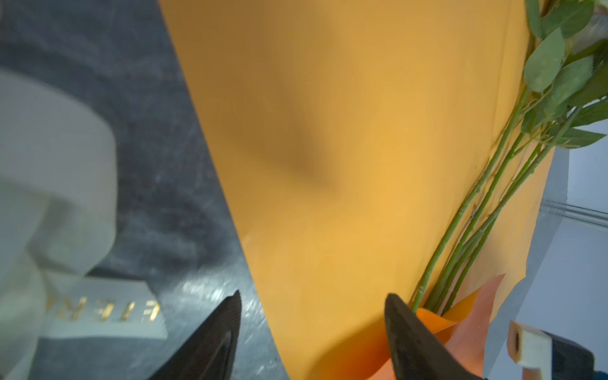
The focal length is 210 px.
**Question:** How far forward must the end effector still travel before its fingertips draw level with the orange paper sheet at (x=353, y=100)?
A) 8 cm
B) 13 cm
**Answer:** A) 8 cm

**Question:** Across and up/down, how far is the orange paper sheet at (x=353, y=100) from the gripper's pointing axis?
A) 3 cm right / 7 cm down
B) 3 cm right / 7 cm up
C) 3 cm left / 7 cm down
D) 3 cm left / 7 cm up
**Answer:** B) 3 cm right / 7 cm up

